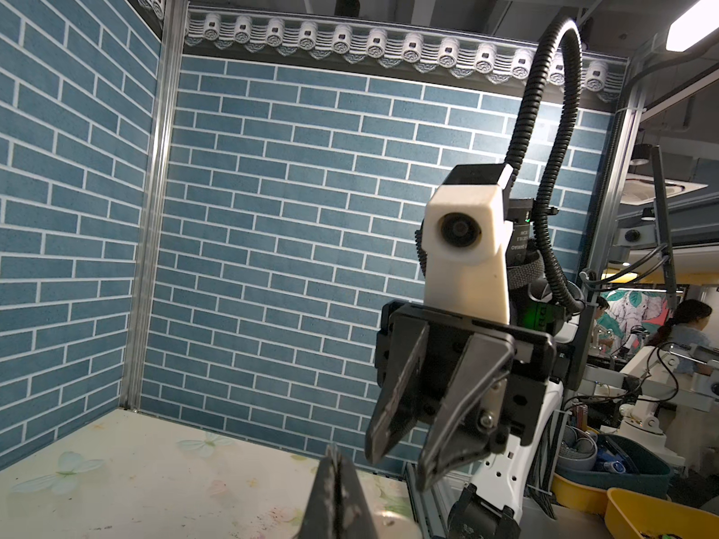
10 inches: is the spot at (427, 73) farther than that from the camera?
Yes
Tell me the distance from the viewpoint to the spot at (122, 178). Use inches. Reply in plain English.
The spot at (122, 178) is at a depth of 25.5 inches.
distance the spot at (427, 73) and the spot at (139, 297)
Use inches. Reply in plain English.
The distance separating the spot at (427, 73) and the spot at (139, 297) is roughly 33.4 inches.
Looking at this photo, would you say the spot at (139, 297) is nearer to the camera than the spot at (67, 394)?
No
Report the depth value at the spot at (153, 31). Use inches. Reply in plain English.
The camera's distance to the spot at (153, 31) comes out to 27.1 inches.
